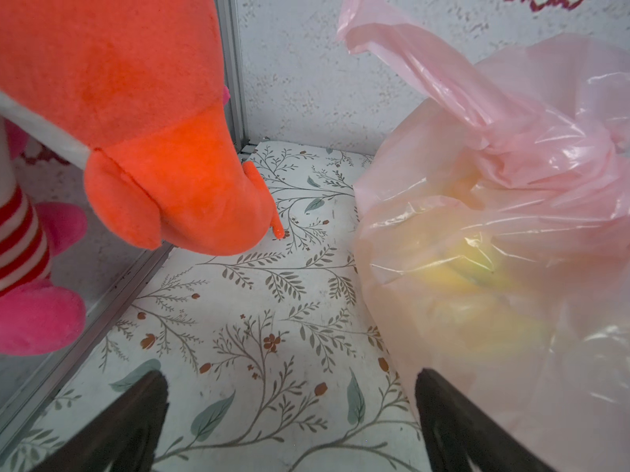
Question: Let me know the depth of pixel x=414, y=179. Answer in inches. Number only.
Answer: 7.8

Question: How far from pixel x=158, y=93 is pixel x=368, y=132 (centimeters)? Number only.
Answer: 35.9

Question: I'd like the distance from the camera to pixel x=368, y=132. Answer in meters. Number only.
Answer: 0.414

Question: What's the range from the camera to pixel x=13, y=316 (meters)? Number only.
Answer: 0.123

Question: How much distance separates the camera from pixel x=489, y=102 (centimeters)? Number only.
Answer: 14.2

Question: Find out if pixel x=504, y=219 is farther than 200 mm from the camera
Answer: No

